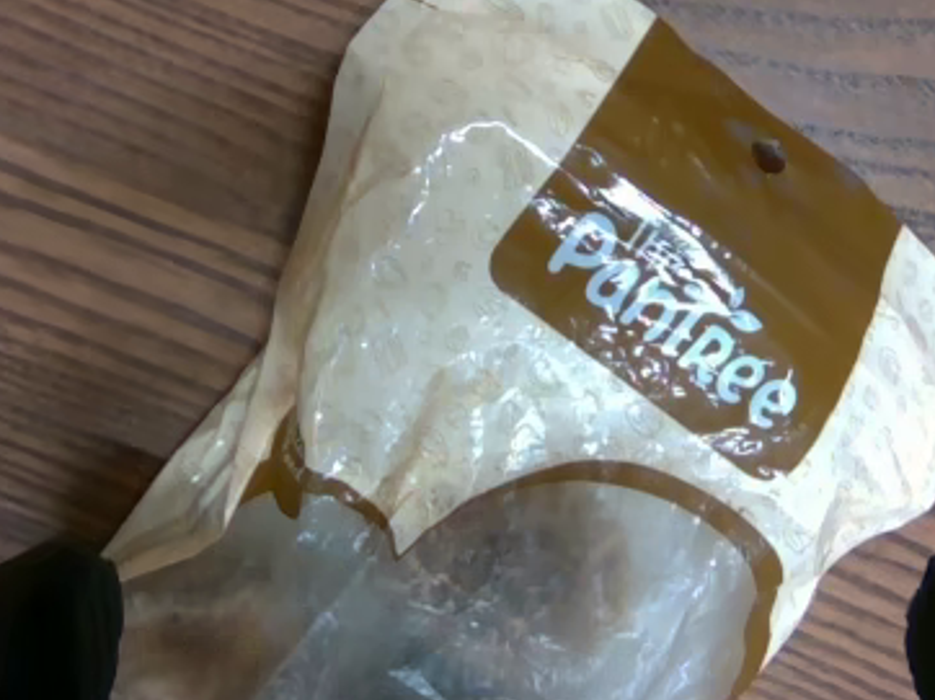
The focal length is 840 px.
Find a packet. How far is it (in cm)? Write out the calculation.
Position in the image: (626, 373)
Edge pixels: (276, 306), (758, 667)
Size in the image = √((758 − 276)² + (667 − 306)²) = 602 px
Physical size ≈ 12.0 cm
Distance from the camera = focal length × physical size ÷ size in the image = 840 × 12.0 ÷ 602 = 16.7 cm
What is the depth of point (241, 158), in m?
0.172
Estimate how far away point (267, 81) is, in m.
0.172
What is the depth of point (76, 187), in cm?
17.0
